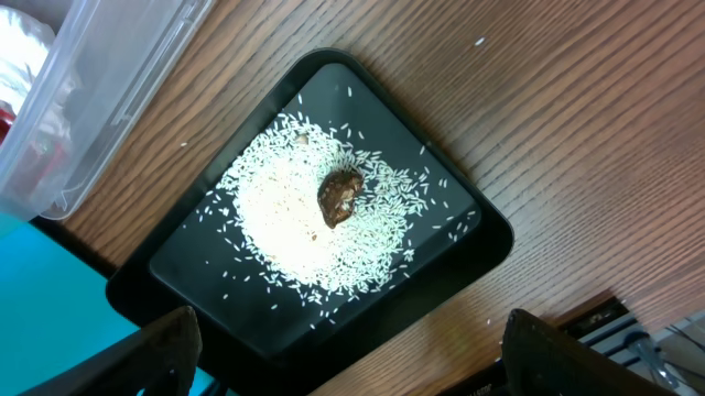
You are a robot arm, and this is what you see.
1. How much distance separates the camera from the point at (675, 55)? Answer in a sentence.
The point at (675, 55) has a depth from the camera of 0.226m.
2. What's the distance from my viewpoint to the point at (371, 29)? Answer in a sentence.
Seen from the camera, the point at (371, 29) lies at a depth of 0.231m.
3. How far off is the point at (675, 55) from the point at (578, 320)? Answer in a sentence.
The direct distance between the point at (578, 320) and the point at (675, 55) works out to 0.218m.
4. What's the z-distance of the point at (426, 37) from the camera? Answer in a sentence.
The z-distance from the camera to the point at (426, 37) is 0.231m.
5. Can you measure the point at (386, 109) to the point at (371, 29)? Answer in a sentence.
Between the point at (386, 109) and the point at (371, 29), the distance is 0.052m.
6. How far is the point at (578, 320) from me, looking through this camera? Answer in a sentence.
The point at (578, 320) has a depth from the camera of 0.313m.
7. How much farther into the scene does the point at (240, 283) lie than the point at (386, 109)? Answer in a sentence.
The camera's distance to the point at (240, 283) is greater than its distance to the point at (386, 109) by 0.069m.
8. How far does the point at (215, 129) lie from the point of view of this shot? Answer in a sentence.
In camera coordinates, the point at (215, 129) has a depth of 0.265m.
